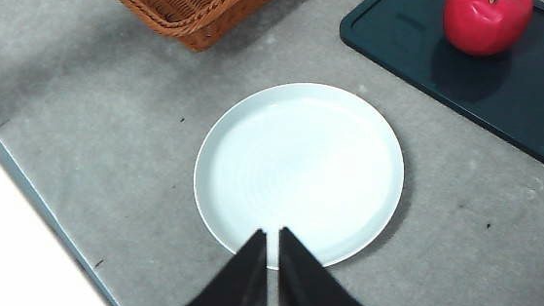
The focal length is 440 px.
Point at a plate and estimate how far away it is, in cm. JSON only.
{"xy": [299, 171], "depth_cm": 40.3}
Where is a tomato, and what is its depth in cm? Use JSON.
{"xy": [487, 11], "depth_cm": 38.6}
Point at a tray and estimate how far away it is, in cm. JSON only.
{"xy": [525, 99], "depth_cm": 40.1}
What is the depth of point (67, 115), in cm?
49.1
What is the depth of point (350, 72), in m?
0.457
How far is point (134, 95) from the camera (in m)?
0.490
